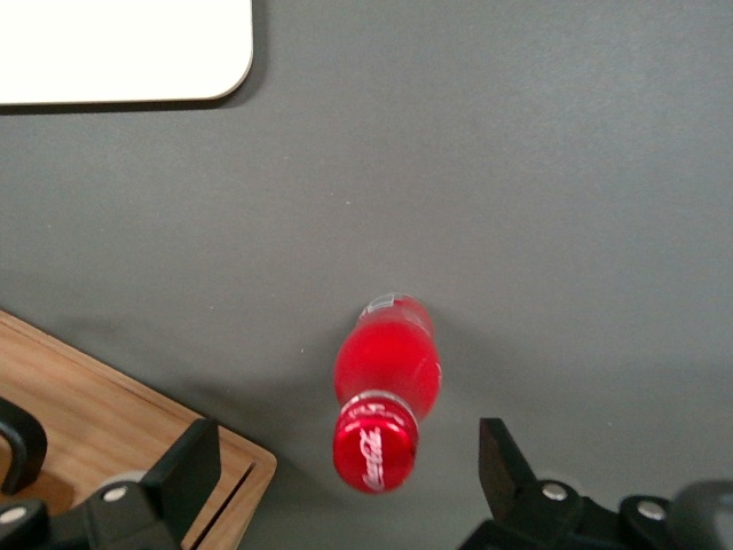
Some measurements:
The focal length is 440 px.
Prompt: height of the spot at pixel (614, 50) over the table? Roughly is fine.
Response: Around 0 in

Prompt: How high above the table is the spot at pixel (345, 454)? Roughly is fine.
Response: Around 7 in

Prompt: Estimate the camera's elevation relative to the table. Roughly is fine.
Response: Around 13 in

